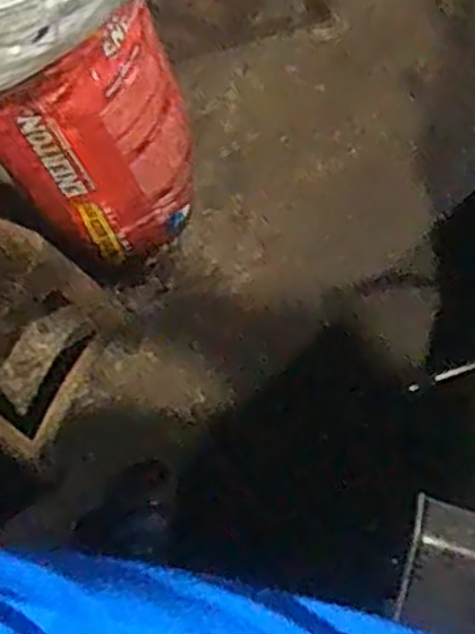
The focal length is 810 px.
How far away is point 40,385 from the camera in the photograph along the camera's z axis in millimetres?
1648

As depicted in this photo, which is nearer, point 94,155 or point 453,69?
point 94,155

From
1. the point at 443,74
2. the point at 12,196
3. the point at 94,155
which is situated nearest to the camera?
the point at 94,155

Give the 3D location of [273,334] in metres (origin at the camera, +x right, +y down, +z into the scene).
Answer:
(0.080, 0.037, 1.687)

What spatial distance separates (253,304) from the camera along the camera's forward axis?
1.690 metres

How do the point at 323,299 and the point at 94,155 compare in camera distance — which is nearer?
the point at 94,155

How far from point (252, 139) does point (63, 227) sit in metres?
0.510

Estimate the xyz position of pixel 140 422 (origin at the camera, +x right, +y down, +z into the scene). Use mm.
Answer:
(-183, 204, 1608)

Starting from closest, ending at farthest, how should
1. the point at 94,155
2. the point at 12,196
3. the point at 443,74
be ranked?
the point at 94,155 < the point at 12,196 < the point at 443,74

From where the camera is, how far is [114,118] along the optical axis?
1.285m

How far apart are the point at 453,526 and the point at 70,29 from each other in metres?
0.850

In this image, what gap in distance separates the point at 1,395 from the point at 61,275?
1.435 feet

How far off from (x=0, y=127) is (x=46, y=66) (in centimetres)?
14.4

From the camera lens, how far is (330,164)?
178.7cm

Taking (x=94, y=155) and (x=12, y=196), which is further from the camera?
(x=12, y=196)

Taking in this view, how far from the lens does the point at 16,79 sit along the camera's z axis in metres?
1.174

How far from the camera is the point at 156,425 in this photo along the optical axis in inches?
63.67

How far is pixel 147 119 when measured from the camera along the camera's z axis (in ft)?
4.491

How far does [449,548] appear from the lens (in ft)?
2.201

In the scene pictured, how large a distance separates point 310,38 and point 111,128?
2.351 ft

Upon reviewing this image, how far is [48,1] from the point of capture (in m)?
1.069

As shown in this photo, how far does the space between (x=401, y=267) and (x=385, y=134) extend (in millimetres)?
313

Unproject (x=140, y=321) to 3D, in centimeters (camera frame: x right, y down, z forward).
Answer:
(-18.8, 0.9, 164.3)
